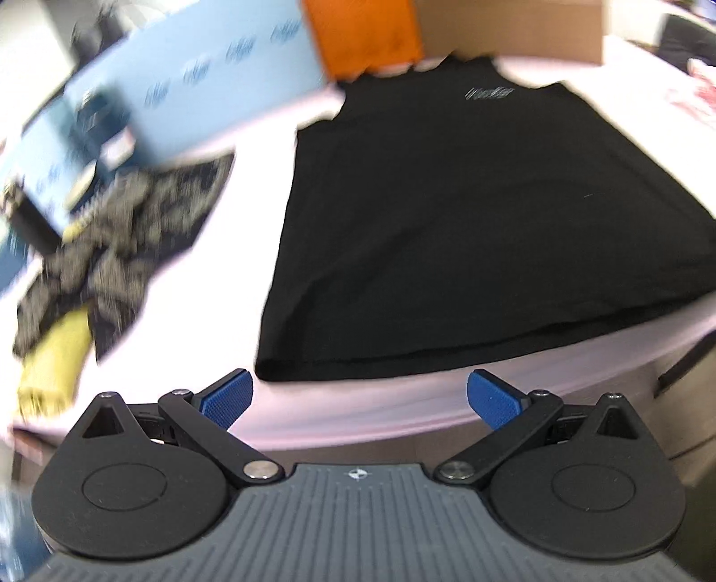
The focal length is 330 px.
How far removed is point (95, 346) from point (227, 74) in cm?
50.9

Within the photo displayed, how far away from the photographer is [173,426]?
0.077 m

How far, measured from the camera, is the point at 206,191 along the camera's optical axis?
404 millimetres

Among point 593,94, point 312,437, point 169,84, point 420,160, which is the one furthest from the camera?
point 169,84

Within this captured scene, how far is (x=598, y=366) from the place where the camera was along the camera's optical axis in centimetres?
17.0

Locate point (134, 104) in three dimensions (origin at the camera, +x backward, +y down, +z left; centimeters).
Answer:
(-45.1, -36.2, 42.5)

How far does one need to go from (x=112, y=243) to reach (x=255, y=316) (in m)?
0.249

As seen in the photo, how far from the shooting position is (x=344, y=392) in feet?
0.660

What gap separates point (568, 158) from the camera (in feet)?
0.918

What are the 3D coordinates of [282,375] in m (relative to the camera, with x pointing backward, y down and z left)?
(-0.207, 0.052, 0.048)

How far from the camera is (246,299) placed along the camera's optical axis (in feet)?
0.884

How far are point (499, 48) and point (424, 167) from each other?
0.478m

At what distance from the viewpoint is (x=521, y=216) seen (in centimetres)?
24.3

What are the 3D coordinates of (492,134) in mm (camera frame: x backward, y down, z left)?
(-335, -186, -156)

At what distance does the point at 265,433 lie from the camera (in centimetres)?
19.6

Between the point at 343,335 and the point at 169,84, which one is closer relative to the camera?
the point at 343,335

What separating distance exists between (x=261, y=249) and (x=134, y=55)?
0.507m

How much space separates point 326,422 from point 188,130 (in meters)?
0.614

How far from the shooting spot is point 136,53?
0.383m

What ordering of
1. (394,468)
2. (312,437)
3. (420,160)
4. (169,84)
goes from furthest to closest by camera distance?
(169,84)
(420,160)
(312,437)
(394,468)

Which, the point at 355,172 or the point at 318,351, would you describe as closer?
the point at 318,351

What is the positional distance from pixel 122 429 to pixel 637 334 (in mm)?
276

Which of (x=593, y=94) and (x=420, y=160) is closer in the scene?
(x=420, y=160)
